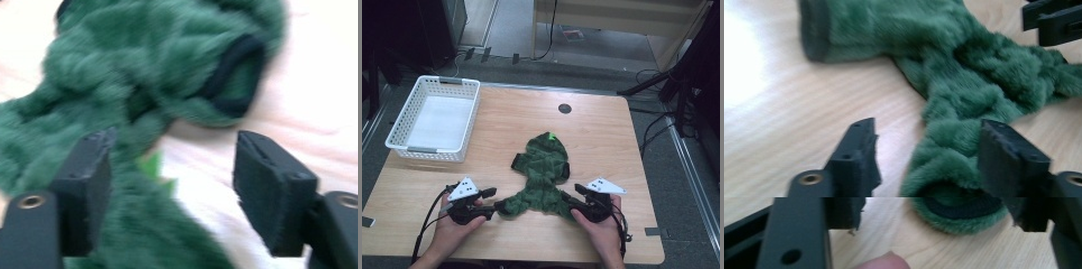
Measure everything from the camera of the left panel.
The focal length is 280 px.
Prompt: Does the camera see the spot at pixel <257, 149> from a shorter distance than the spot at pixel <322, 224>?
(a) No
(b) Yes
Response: a

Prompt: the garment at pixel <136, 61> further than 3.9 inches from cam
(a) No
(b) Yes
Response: b

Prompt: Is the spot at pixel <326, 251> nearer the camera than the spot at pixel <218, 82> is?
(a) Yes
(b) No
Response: a

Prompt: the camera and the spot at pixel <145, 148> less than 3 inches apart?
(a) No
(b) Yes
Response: a

